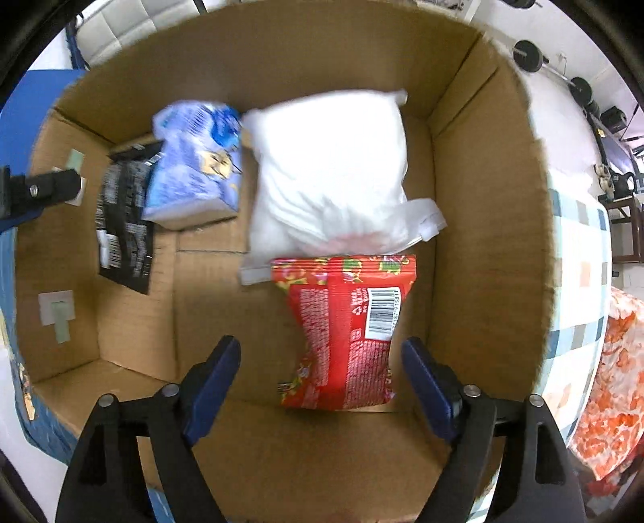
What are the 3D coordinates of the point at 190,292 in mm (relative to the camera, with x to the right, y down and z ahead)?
(-113, 21, 197)

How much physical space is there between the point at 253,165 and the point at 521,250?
213 mm

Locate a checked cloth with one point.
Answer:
(580, 290)

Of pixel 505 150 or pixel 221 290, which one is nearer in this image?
pixel 505 150

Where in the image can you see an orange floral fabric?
(616,394)

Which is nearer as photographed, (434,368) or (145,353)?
(434,368)

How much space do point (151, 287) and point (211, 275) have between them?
0.069 m

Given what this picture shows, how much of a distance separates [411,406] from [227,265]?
214 millimetres

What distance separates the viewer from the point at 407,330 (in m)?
0.201

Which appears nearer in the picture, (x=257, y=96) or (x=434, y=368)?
(x=434, y=368)

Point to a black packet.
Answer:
(125, 217)

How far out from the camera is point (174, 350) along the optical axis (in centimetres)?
19.6

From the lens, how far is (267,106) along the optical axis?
0.605ft

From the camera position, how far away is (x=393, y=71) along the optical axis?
0.140 m

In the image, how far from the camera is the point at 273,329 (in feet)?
0.649

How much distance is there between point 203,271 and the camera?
197 millimetres

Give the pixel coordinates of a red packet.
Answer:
(350, 334)

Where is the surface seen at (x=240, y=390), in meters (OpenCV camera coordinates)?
(-0.074, 0.113, 0.202)

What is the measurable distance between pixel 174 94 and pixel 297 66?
110 millimetres

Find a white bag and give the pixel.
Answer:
(330, 173)

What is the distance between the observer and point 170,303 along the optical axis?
0.645 feet

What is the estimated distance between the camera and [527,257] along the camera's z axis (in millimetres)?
110

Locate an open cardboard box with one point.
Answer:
(483,201)
